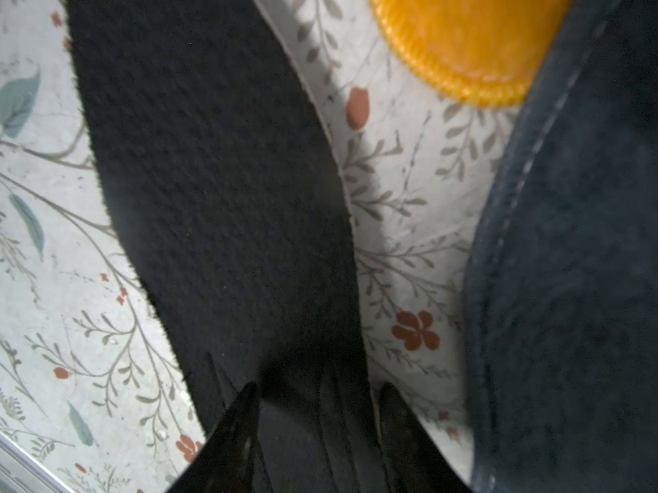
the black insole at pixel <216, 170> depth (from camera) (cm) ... 7.8
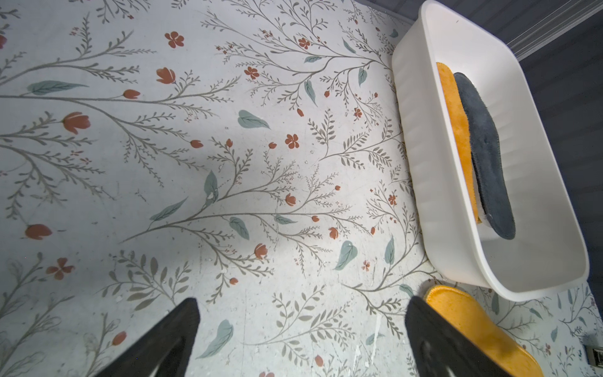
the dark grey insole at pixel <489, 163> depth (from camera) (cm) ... 31.3
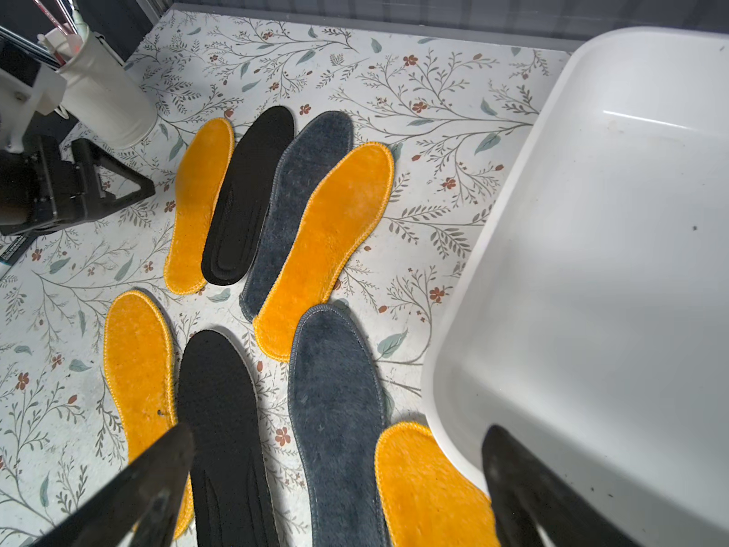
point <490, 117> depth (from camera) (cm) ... 34.5
